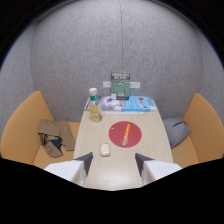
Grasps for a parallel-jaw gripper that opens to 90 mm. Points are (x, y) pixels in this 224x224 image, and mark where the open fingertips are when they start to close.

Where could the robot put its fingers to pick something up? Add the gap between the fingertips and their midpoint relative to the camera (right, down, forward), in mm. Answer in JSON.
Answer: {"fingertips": [[97, 150], [112, 150]], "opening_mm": 69, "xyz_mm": [-31, 173, 372]}

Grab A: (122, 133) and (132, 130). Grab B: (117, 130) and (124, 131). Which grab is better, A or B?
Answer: A

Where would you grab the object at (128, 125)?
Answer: [[122, 134], [130, 135]]

